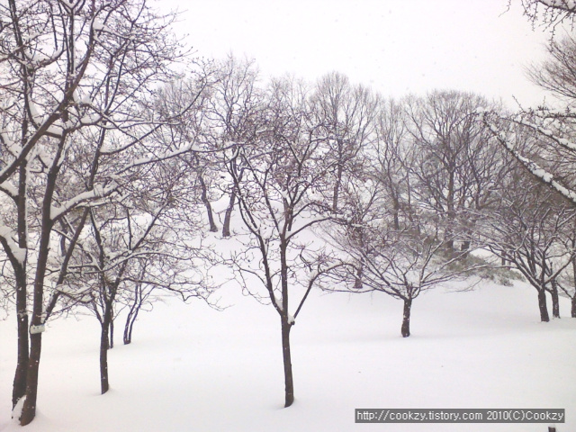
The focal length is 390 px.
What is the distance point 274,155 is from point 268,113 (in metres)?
1.52

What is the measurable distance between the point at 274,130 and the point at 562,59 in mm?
7058

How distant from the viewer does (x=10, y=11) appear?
17.2ft

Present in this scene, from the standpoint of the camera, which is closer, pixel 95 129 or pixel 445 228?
pixel 95 129

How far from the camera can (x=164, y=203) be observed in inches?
291

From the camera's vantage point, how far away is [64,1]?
5.22m

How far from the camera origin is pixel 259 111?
7391 millimetres

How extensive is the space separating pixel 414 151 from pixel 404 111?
10.3 ft

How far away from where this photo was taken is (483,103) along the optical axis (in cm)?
2245

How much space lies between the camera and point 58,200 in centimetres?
763

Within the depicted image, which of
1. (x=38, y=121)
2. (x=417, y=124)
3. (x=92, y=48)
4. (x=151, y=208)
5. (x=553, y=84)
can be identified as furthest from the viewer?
(x=417, y=124)

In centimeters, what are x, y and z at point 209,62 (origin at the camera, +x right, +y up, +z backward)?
(-140, 273, -703)

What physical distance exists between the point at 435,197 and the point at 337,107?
7.70 meters

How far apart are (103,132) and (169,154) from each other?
1544 mm

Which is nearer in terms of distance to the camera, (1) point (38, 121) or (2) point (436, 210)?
(1) point (38, 121)

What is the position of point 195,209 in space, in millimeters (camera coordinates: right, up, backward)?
(-1953, 143, -8359)

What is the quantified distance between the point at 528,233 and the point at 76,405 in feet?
44.5

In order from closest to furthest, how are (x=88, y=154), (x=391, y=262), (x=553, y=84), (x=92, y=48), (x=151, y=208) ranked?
1. (x=92, y=48)
2. (x=88, y=154)
3. (x=151, y=208)
4. (x=553, y=84)
5. (x=391, y=262)

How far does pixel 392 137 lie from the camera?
24.7 m

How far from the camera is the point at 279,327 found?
594 inches

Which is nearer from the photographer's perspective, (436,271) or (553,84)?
(553,84)

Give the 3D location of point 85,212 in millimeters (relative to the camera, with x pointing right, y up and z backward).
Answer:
(-3432, 54, -6707)

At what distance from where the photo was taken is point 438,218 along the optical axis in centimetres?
1870
